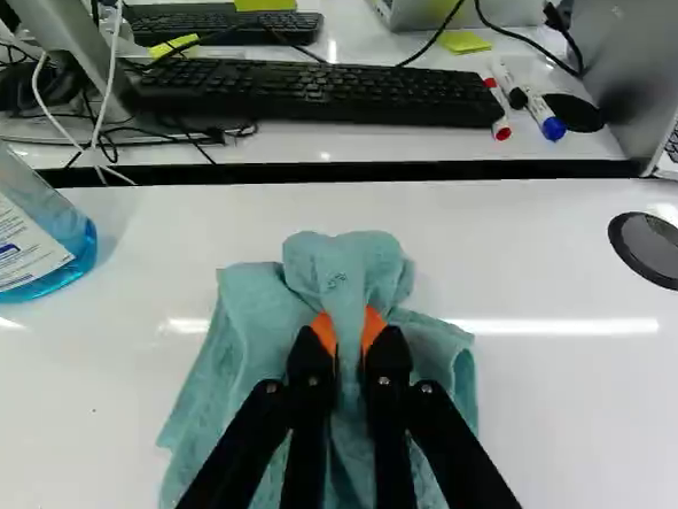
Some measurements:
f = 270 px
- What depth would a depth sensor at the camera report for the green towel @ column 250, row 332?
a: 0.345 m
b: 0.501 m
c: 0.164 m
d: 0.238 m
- c
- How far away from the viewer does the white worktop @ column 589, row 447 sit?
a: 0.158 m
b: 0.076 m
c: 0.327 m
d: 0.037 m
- a
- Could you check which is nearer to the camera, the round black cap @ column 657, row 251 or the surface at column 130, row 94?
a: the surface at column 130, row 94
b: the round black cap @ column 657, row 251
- b
